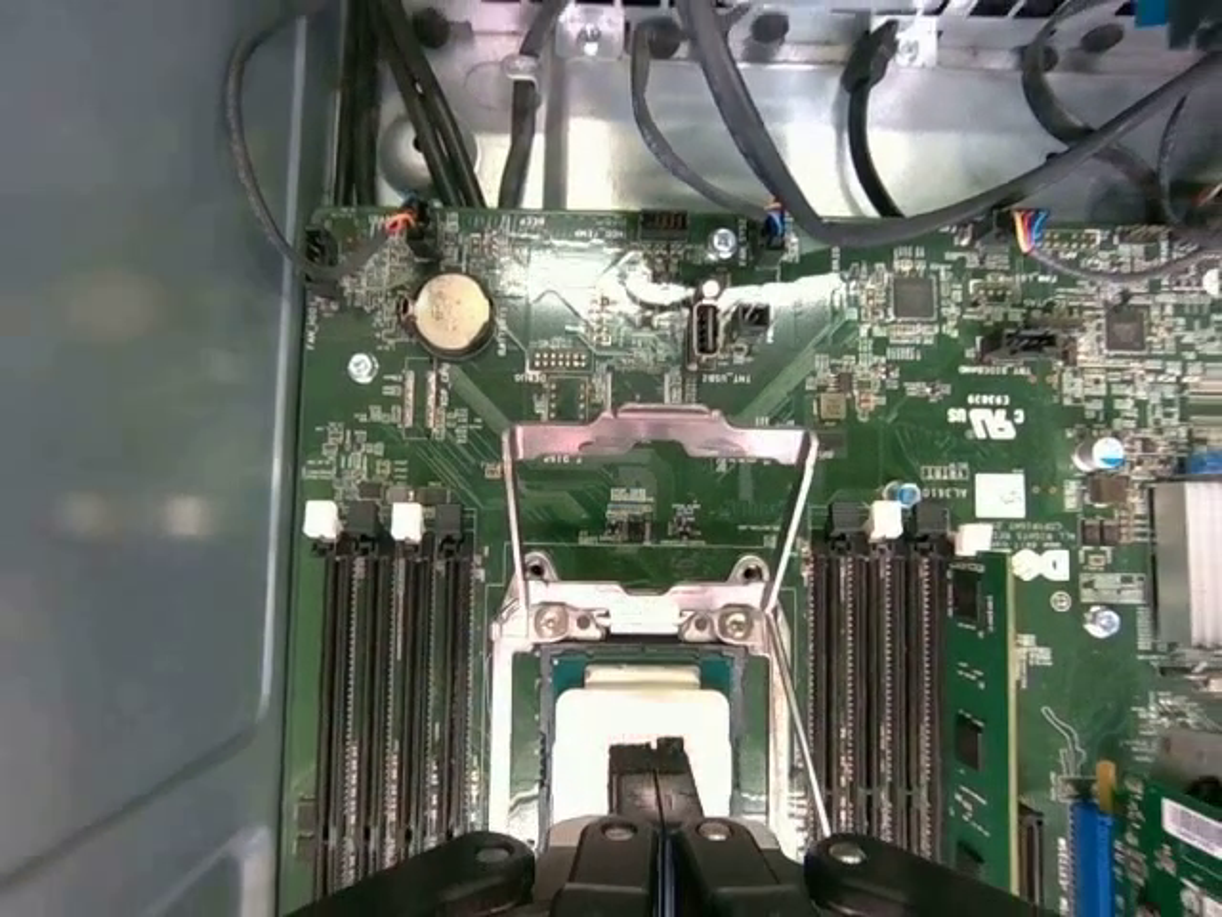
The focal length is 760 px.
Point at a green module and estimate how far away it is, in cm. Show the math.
Pixel: (948, 619)
Endpoints: (296, 559), (1149, 568)
Span in pixels = sqrt((1149 - 296)^2 + (568 - 559)^2) = 853 px
Real span: about 22.2 cm
Distance from the camera = focal length * real span / span in pixels = 760 * 22.2 / 853 = 19.8 cm
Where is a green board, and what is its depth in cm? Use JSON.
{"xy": [863, 358], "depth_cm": 20.2}
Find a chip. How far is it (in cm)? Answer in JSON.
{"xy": [913, 300], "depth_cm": 20.3}
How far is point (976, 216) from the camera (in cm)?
19.8
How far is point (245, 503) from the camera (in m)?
0.175
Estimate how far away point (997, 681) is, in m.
0.167
